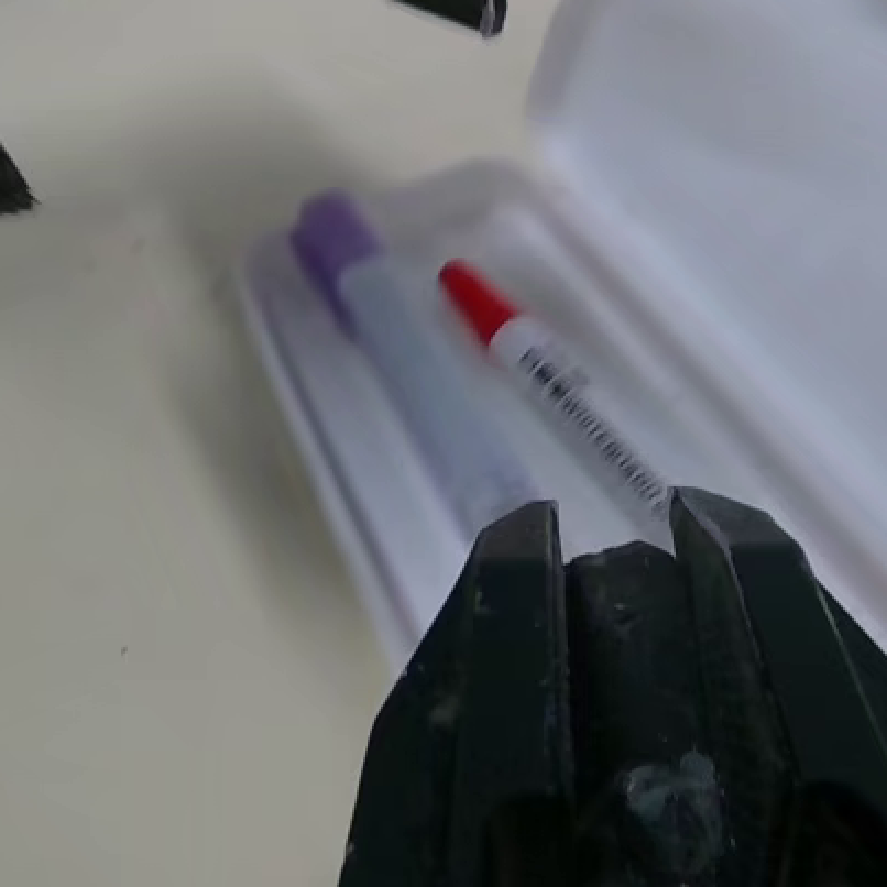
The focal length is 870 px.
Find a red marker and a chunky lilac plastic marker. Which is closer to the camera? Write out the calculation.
Red marker: at (516, 340), depth ~ 21.1 cm
Chunky lilac plastic marker: at (478, 472), depth ~ 18.7 cm
Compare the depths: 18.7 < 21.1
Answer: chunky lilac plastic marker
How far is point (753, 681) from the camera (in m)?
0.063
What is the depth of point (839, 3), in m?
0.162
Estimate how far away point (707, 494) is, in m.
0.095
